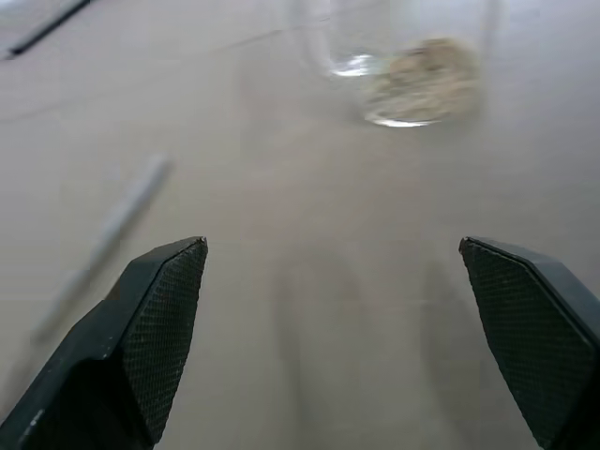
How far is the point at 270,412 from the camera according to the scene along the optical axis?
96 millimetres

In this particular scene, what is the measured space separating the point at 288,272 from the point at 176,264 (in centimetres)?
4.7

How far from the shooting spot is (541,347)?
67mm

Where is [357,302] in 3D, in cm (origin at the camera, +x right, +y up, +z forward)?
(1.5, -2.4, 11.1)

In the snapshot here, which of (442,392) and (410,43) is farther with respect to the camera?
(410,43)

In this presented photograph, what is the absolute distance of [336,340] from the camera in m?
0.106

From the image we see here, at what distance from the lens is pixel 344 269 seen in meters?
0.118

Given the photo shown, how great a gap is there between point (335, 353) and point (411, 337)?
0.021 meters

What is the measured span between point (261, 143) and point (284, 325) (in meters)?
0.089

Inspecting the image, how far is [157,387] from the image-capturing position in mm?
69

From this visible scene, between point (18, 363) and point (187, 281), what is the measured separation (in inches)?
3.29

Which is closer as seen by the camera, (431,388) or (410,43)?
(431,388)

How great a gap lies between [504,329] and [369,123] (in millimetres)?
107

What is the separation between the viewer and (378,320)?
106 millimetres

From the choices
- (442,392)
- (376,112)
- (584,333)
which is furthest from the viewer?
(376,112)

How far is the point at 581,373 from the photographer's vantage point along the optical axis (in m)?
0.062

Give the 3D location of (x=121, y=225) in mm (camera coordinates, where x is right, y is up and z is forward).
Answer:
(-77, -2, 155)

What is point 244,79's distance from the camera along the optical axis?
0.681 feet

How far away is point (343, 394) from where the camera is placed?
0.316 feet

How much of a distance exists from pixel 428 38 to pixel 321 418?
0.182 meters

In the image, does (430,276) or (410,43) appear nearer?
(430,276)

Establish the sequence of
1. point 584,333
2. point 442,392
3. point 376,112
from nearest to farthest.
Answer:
point 584,333 → point 442,392 → point 376,112

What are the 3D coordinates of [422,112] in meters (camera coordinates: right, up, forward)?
(0.050, 0.047, 0.162)
